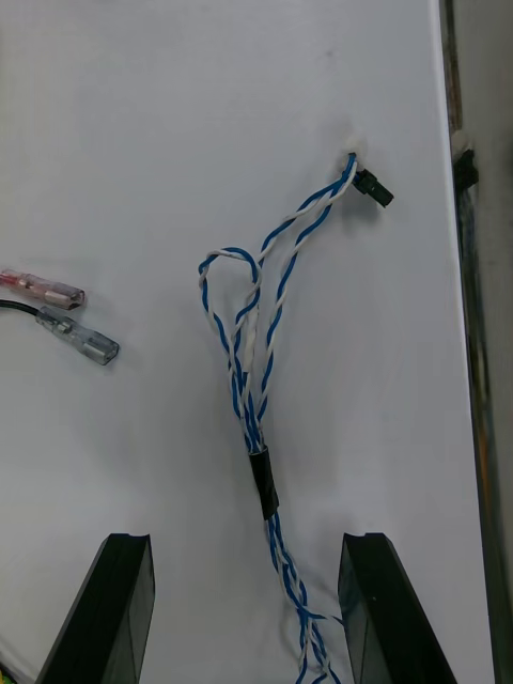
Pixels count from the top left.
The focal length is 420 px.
Question: Estimate the camera's range to the point at (321, 392). (in m) Number only.
Answer: 0.116

Question: How far is the point at (409, 190) from where the picture was taken in m? Number only.
Answer: 0.104

Question: Depth of the point at (76, 232) from the viewer in m? Number only.
Answer: 0.110

